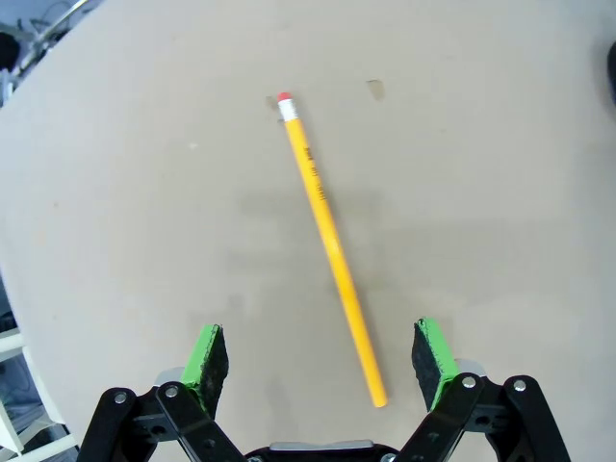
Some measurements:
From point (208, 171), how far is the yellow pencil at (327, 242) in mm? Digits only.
82
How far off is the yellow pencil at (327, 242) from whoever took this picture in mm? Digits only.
182
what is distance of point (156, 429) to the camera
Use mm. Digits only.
96
